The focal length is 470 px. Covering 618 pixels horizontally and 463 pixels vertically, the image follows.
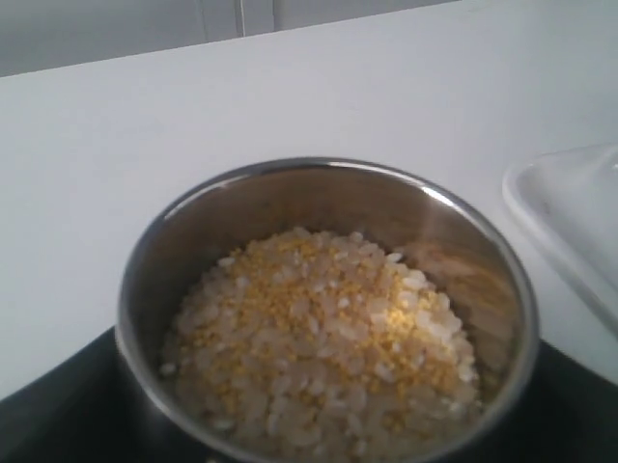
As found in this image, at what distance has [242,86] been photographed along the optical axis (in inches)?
12.25

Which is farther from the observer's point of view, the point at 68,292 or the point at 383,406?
the point at 68,292

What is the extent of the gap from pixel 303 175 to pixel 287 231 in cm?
1.5

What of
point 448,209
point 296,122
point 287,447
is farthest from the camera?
point 296,122

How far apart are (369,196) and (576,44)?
0.334 metres

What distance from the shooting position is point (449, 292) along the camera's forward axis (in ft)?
0.325

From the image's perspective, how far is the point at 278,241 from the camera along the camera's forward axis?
0.363 ft

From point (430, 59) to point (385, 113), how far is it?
8.3 centimetres

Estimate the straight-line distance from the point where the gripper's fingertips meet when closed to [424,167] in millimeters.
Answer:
150

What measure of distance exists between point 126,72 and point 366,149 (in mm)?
179

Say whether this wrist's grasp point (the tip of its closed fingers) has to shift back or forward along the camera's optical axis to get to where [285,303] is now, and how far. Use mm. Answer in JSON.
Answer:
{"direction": "back", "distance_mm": 23}

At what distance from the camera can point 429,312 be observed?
0.306ft

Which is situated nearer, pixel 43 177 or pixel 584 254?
pixel 584 254

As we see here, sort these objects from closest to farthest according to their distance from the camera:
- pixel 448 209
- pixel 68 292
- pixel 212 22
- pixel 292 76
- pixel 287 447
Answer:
pixel 287 447, pixel 448 209, pixel 68 292, pixel 292 76, pixel 212 22

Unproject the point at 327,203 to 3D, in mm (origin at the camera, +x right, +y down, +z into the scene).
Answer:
(5, -2, 109)

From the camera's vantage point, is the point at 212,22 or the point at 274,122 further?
the point at 212,22

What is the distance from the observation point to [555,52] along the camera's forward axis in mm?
346

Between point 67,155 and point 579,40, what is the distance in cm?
36.4

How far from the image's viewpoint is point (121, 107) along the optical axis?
0.293 metres

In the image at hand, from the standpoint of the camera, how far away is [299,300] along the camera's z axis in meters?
0.097

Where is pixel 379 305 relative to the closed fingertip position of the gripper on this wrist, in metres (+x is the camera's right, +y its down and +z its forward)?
(0.012, -0.013, -0.025)

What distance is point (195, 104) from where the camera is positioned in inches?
11.62

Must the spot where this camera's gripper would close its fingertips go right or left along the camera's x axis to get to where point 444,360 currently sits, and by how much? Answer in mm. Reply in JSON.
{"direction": "right", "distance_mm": 23}

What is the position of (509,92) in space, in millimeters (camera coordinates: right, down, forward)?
(128, -75, 304)

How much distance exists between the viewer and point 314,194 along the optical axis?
10.8 centimetres

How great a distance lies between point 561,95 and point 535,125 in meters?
0.045

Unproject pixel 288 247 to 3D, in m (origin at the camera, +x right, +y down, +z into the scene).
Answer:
(-0.004, 0.009, 0.109)
